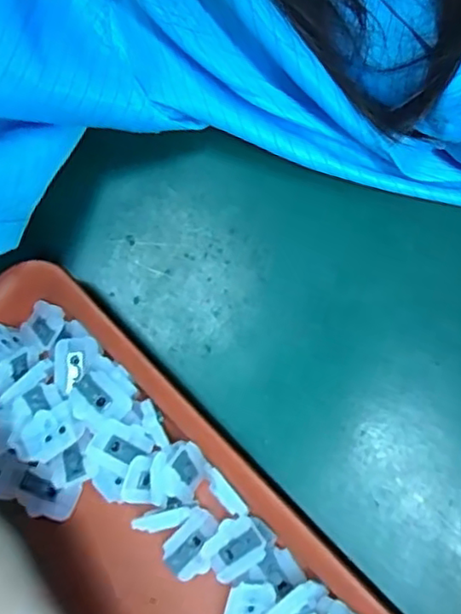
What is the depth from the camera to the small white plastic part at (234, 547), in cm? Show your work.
Edge pixels: (211, 567), (259, 530)
Physical size across the line of sight ~ 2.1 cm
Size in the image = sqrt((259 - 211)**2 + (567 - 530)**2) = 61 px
Focal length ~ 610 px
Distance from the camera = focal length * physical size / size in the image = 610 * 2.1 / 61 = 21.0 cm
